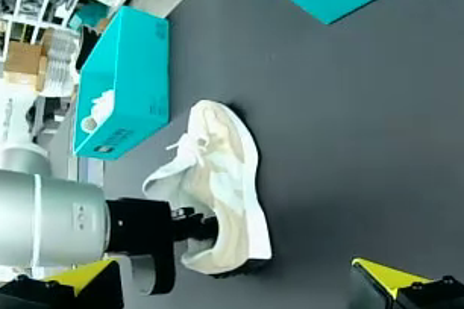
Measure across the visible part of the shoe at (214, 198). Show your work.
True size ≈ 21.1 cm
Edge pixels: (183, 135), (246, 263)
Size in the image = √((246 - 183)² + (263 - 135)²) = 143 px
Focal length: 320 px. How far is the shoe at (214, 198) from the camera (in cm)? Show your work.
Distance = focal length · true size / size in the image = 320 · 21.1 / 143 = 47.2 cm
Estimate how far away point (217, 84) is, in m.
0.595
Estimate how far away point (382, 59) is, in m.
0.348
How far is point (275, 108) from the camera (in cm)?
47.7
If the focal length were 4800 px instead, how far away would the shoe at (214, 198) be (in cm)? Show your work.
Distance = focal length · true size / size in the image = 4800 · 21.1 / 143 = 708.3 cm
